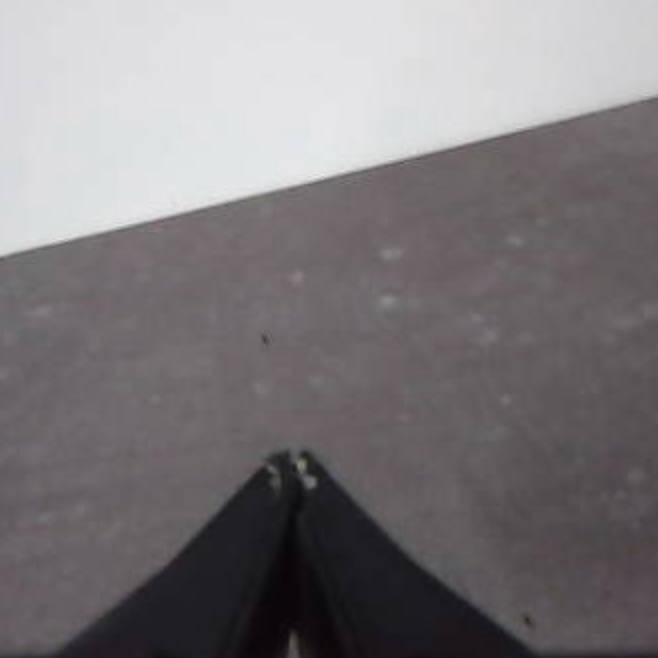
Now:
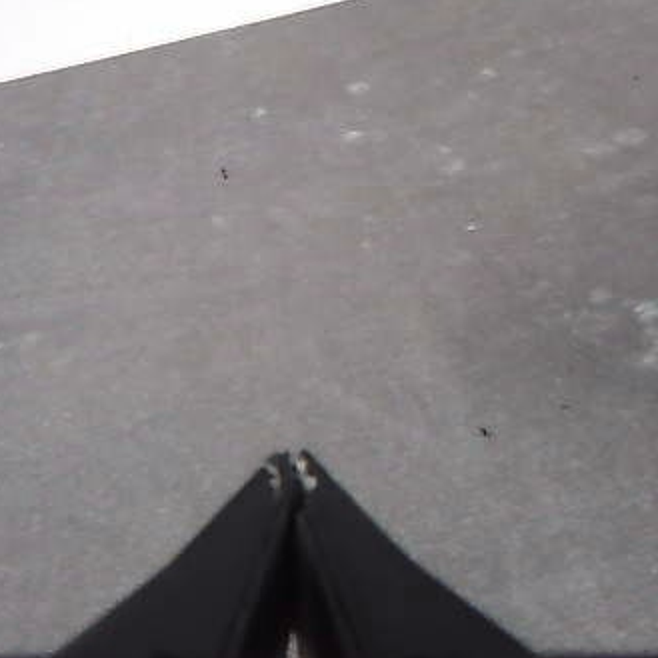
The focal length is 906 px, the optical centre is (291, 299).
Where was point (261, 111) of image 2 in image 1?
[299, 275]
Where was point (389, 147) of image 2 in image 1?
[423, 315]
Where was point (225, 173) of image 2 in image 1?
[266, 338]
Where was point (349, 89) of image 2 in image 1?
[382, 254]
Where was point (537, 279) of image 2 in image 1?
[572, 456]
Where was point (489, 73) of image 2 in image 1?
[516, 241]
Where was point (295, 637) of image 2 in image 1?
on the gripper
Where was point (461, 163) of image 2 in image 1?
[493, 333]
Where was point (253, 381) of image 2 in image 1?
hidden
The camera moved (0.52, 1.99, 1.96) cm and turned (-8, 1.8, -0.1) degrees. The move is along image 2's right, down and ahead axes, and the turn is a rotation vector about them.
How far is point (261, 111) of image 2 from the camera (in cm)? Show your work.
Match in image 1: (299, 275)
Lens distortion: small
Corrected for the turn = (299, 275) rotated by (8, -1.8, 0.1) degrees = (271, 147)
Parallax in y = 147 - 111 = 36 px
Pixels from centre = 147 - 299 = -152 px
Depth = (focal length * move down - pixels from centre * move ahead) / parallax = (906 * 1.99 - (-152) * 1.96) / 36 = (1802.94 - (-297.92)) / 36 = 2100.86 / 36 = 58.4 cm
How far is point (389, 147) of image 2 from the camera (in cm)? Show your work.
Match in image 1: (423, 315)
Lens distortion: small
Corrected for the turn = (423, 315) rotated by (8, -1.8, 0.1) degrees = (395, 188)
Parallax in y = 188 - 147 = 41 px
Pixels from centre = 188 - 299 = -111 px
Depth = (focal length * move down - pixels from centre * move ahead) / parallax = (906 * 1.99 - (-111) * 1.96) / 41 = (1802.94 - (-217.56)) / 41 = 2020.5 / 41 = 49.3 cm
